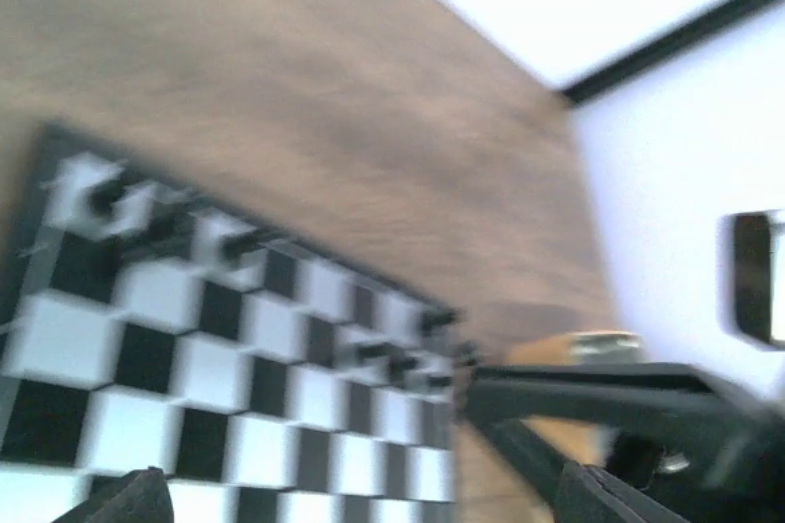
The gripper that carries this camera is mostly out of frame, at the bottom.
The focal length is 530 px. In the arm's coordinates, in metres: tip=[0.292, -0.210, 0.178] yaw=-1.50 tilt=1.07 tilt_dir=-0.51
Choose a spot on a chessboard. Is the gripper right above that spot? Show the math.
Chessboard: at (166, 331)
Where the gripper would land: (85, 511)
Gap right in the image ≈ 0.021 m
Gap up in the image ≈ 0.076 m
Image right, in the arm's axes = (cos(yaw), sin(yaw)) = (cos(-1.50), sin(-1.50)) = (0.071, -0.997)
Image up, in the arm's axes = (-sin(yaw), cos(yaw)) = (0.997, 0.071)
Move = gap right * image right + gap up * image up = 0.021 * (0.071, -0.997) + 0.076 * (0.997, 0.071) = (0.077, -0.016) m
Target = tip + move = (0.292, -0.210) + (0.077, -0.016) = (0.369, -0.226) m
Length of the move = sqrt(0.077^2 + (-0.016)^2) = 0.079 m
Lined up (within 0.02 m)? 0.079 >= 0.02, so no
